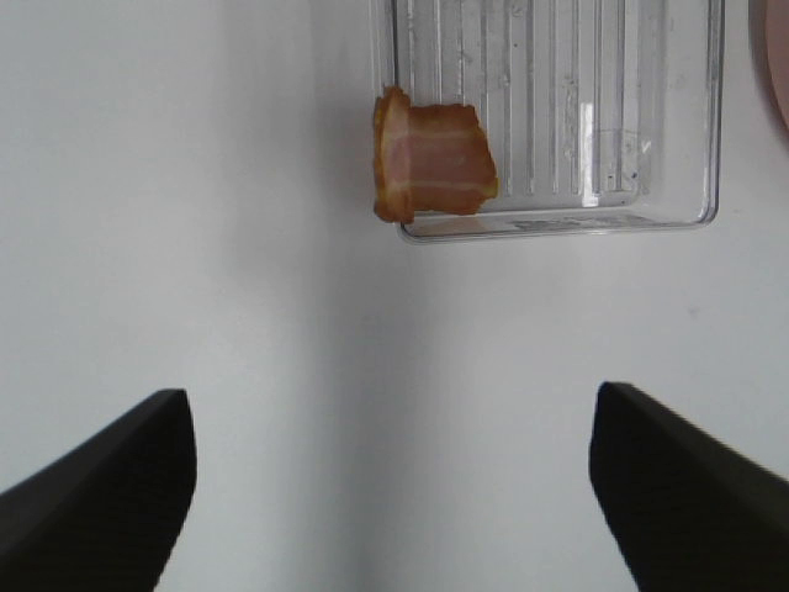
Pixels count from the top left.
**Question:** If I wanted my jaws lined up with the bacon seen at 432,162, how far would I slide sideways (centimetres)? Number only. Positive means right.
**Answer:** 2.1

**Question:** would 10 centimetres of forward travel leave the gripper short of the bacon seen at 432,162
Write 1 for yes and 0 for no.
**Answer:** 1

